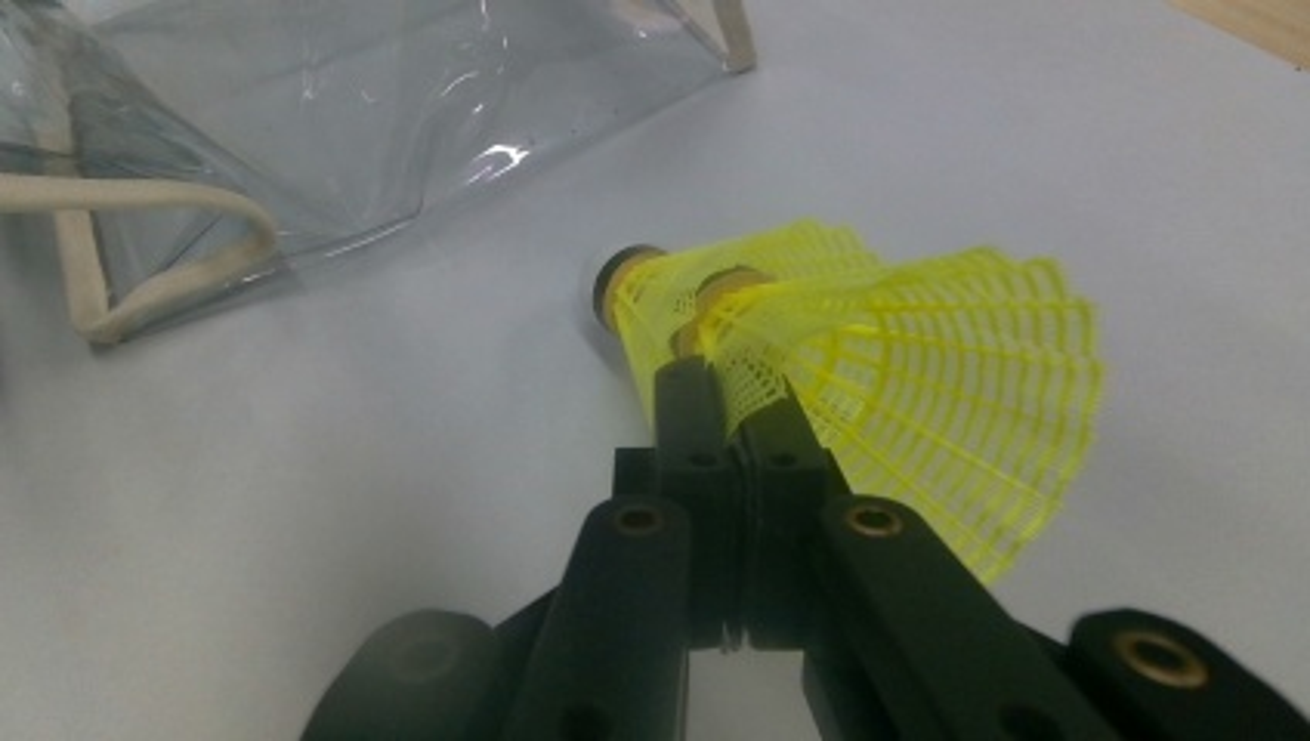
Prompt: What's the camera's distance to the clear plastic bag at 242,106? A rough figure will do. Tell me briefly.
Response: The range from the camera to the clear plastic bag at 242,106 is 0.27 meters.

